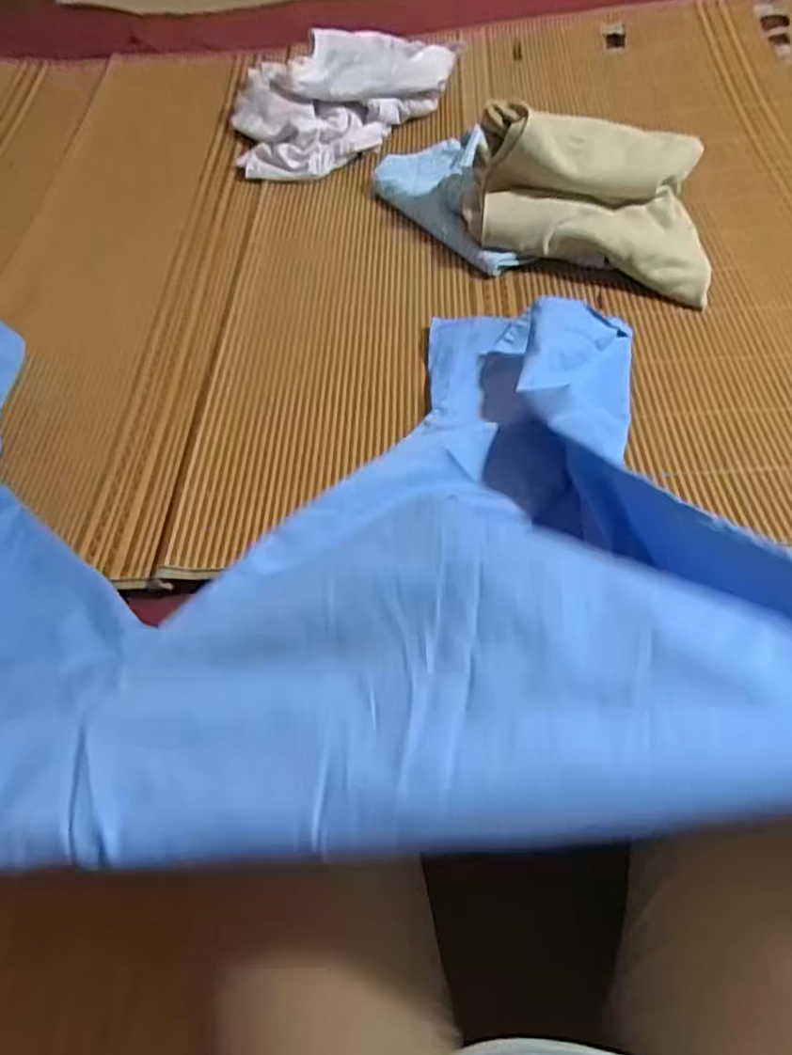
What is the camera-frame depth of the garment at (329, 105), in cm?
92.3
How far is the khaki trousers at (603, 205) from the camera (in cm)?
70.1
